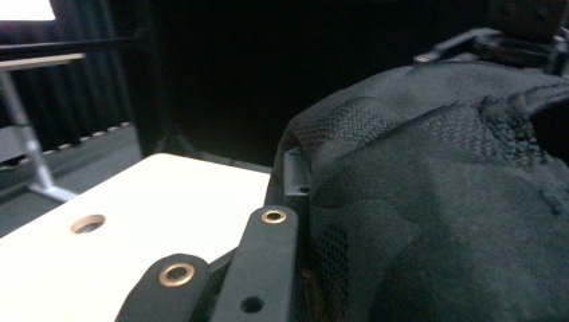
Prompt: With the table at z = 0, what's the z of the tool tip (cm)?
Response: Around 23.0 cm.

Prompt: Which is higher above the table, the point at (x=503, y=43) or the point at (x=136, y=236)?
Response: The point at (x=503, y=43).

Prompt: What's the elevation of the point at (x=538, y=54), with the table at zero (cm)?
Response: Around 26.6 cm.

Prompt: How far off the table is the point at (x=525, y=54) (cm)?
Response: Around 26.6 cm.

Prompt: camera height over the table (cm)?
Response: Around 28.6 cm.

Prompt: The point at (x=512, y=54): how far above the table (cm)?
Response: Around 26.6 cm.

